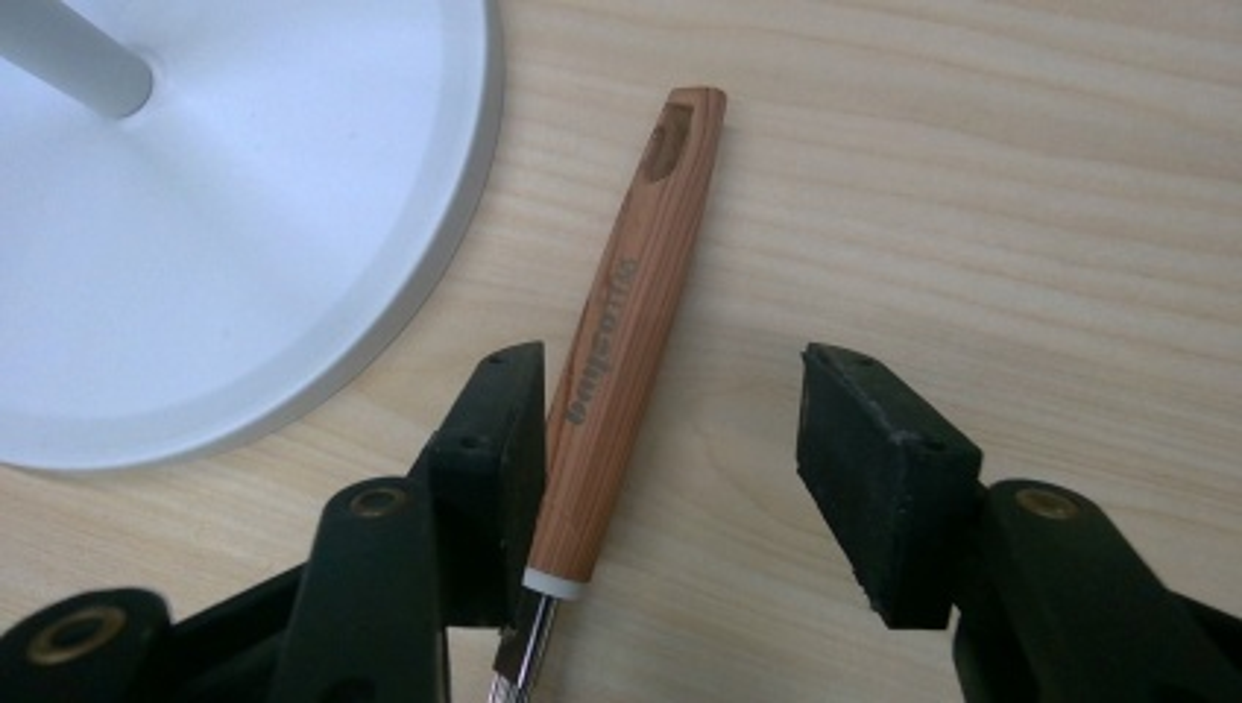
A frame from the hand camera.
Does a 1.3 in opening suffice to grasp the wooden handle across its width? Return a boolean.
True

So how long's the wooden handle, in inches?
Roughly 4.5 in

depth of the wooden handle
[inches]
Roughly 5.4 in

